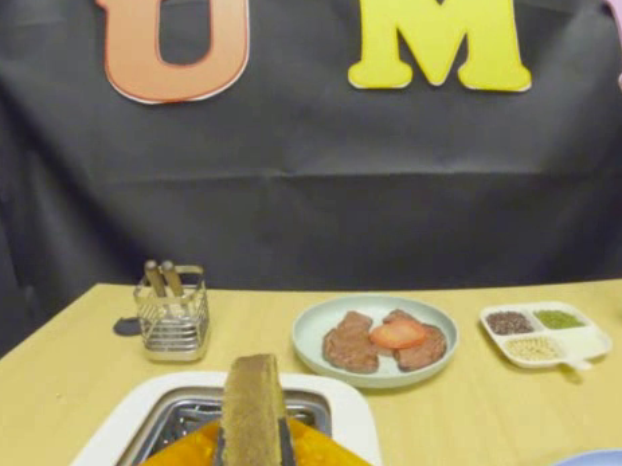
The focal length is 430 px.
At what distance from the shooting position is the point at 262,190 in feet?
2.51

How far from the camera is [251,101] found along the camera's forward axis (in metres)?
0.73

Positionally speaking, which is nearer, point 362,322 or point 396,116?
point 362,322

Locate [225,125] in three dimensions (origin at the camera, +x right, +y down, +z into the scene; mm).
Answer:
(-150, -219, 736)

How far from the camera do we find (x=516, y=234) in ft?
2.58

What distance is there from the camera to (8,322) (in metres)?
0.70

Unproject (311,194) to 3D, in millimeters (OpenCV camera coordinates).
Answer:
(1, -79, 769)

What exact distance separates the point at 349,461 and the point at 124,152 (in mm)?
763

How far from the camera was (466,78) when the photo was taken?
2.362ft

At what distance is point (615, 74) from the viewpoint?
0.69m

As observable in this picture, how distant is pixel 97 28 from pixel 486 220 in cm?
86.6

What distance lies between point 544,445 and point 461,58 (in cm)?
71.9

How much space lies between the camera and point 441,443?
33.2cm

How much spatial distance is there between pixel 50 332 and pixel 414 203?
657mm

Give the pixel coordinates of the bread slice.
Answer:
(254, 442)

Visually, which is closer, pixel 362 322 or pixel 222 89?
pixel 362 322

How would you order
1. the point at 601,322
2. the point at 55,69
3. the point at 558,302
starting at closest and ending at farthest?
the point at 601,322 → the point at 558,302 → the point at 55,69

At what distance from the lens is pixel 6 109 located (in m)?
0.65

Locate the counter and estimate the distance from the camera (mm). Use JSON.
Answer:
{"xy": [31, 410], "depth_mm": 349}
